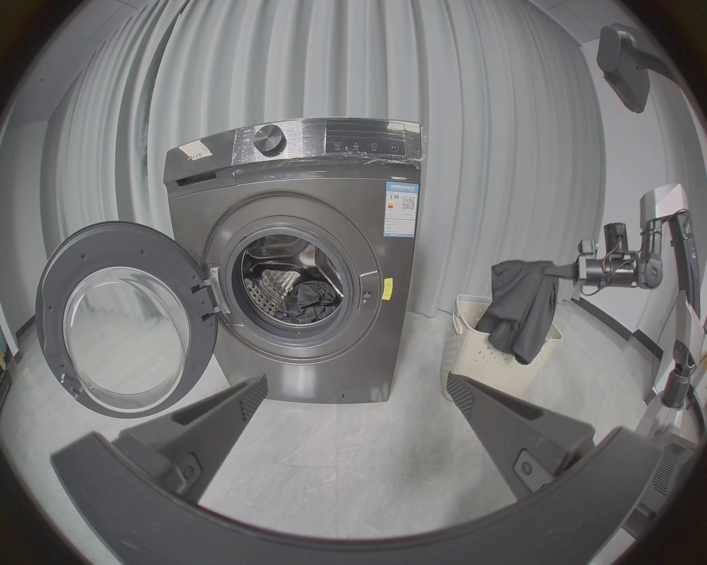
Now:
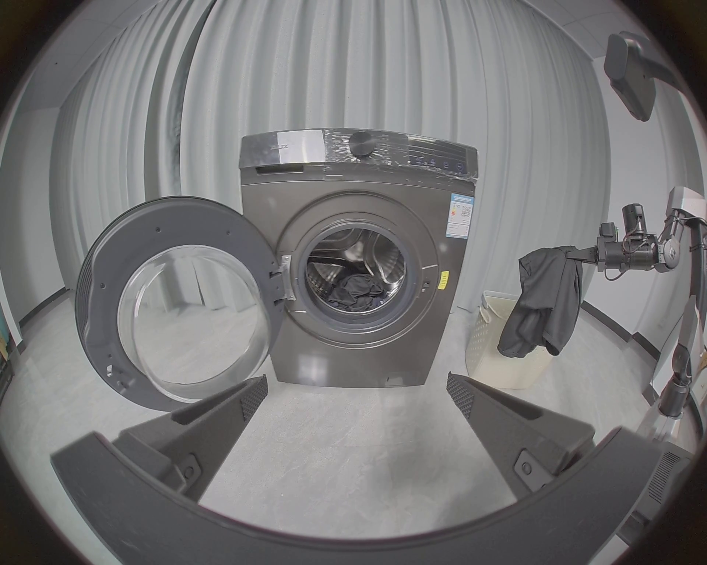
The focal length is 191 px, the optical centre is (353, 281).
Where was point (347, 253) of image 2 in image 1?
[302, 258]
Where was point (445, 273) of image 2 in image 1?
[389, 280]
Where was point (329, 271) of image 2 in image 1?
[284, 278]
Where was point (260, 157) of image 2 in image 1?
[179, 169]
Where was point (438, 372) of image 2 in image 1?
[406, 385]
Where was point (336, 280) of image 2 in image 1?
[292, 288]
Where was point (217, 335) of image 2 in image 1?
hidden
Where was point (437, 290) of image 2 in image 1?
[381, 301]
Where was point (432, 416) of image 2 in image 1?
[392, 437]
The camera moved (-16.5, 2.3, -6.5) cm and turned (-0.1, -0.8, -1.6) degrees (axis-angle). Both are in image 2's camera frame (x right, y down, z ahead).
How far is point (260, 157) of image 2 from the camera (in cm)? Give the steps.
Same point in image 1: (179, 169)
Lens distortion: too large to triangulate
Depth by eye ≈ 36.8 cm
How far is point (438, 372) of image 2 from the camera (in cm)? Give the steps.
Same point in image 1: (406, 385)
Lens distortion: too large to triangulate
Depth by eye ≈ 77.0 cm
